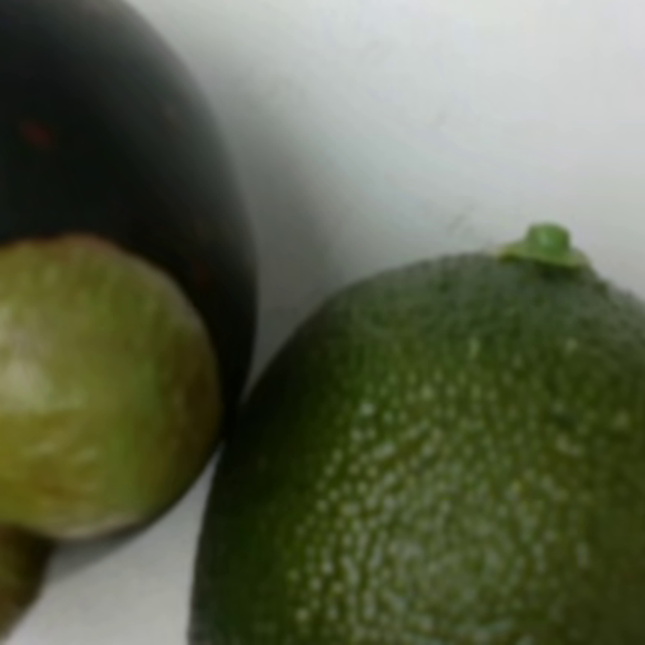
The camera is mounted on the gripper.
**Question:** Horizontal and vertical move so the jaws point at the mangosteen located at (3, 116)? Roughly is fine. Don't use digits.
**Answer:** Left one inch and up two inches.

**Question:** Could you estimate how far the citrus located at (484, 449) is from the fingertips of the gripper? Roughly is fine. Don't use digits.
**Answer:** Two inches.

